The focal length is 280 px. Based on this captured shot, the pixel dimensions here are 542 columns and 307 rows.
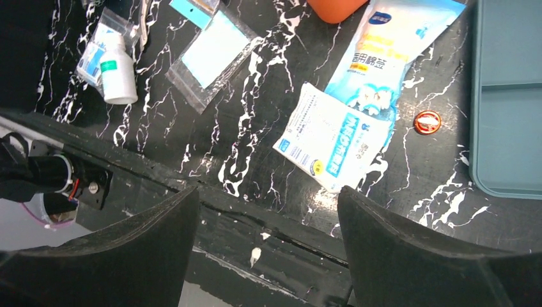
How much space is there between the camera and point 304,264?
1.172 ft

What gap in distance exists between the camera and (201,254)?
40.3cm

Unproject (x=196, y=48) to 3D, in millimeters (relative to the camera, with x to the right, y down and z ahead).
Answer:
(-108, -155, 396)

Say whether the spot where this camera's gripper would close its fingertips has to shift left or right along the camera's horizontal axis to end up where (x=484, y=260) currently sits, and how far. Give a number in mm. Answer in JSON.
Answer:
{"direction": "right", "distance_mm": 38}

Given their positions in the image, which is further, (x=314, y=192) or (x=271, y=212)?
(x=271, y=212)

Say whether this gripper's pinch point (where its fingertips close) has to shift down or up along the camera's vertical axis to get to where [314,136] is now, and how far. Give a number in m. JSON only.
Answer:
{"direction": "up", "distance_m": 0.042}

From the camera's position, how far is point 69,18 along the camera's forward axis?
48.6 centimetres

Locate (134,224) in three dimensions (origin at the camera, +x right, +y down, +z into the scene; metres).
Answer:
(-0.046, 0.023, 0.092)

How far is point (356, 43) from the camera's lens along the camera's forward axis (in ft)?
1.049

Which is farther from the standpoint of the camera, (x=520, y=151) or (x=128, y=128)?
(x=128, y=128)

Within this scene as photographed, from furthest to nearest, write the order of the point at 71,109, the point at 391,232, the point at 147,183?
the point at 71,109 > the point at 147,183 > the point at 391,232

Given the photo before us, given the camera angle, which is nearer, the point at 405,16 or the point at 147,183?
the point at 405,16

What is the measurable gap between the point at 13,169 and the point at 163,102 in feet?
0.721

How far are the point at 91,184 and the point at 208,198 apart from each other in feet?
0.731

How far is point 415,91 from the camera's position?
31.0 cm

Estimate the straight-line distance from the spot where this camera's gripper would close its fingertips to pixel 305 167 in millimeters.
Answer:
185

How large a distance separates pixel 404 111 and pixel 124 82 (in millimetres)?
384

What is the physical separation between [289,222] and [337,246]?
6.8 centimetres

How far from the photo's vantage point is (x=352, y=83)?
314mm

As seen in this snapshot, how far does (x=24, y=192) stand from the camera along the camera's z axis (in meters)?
0.405

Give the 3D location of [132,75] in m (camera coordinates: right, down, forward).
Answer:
(-0.214, -0.124, 0.424)

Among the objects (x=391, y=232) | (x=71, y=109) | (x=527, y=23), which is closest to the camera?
(x=391, y=232)

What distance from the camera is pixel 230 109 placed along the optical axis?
38.5cm

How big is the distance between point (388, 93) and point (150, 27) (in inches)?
14.42

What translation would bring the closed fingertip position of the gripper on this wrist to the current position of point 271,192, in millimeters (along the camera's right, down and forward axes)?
(2, 28, 219)

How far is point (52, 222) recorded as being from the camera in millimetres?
507

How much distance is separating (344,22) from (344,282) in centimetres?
31.8
